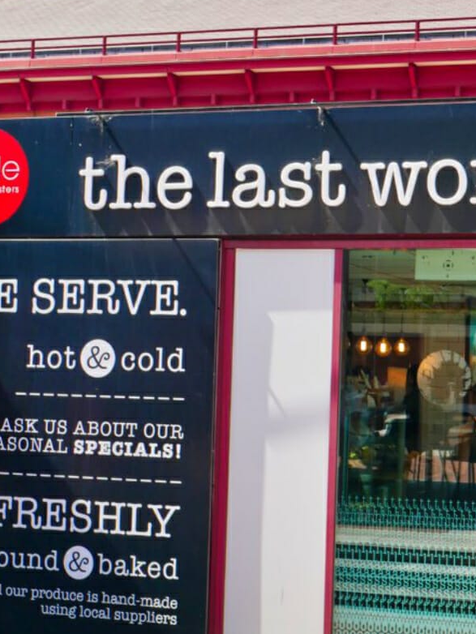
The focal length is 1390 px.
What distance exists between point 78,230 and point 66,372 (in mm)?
860

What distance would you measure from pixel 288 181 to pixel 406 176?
2.29 ft

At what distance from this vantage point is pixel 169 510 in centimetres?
810

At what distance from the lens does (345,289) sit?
7909mm

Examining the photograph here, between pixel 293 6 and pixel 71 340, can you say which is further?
pixel 293 6

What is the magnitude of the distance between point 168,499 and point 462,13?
24.0 metres

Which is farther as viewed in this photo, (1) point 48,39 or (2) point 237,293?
(1) point 48,39

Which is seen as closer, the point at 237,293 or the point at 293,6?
the point at 237,293

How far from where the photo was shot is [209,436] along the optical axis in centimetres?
804

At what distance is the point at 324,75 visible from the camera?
28.0 m

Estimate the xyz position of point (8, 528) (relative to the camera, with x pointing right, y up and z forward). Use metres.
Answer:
(-1.39, -1.28, 8.45)

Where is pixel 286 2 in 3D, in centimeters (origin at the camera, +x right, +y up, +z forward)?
(119, 765, 3374)

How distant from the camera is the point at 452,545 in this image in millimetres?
7710

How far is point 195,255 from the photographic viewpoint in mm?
8170

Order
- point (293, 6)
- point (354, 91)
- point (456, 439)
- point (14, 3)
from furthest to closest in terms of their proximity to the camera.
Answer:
1. point (14, 3)
2. point (293, 6)
3. point (354, 91)
4. point (456, 439)

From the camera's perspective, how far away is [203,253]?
815 cm

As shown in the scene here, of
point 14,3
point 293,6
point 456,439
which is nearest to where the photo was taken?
point 456,439

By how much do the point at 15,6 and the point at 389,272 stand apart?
3350 centimetres

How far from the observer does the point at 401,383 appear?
783cm

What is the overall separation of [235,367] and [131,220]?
3.58 ft

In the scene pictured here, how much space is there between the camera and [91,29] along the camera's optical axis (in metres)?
33.9

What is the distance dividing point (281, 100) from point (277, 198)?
20711 mm

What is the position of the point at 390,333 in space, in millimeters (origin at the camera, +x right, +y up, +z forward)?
(864, -94, 7850)
